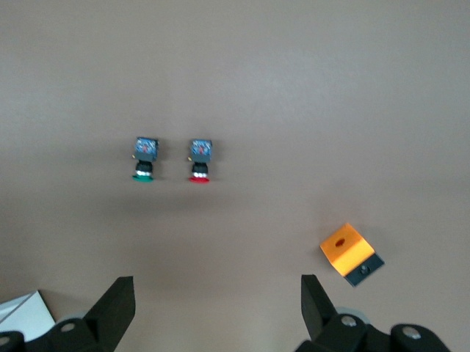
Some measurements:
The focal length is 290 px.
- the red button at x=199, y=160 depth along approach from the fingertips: 34.5cm.
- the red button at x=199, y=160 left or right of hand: Left.
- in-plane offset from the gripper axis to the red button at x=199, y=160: Left 5.2cm / up 5.0cm.
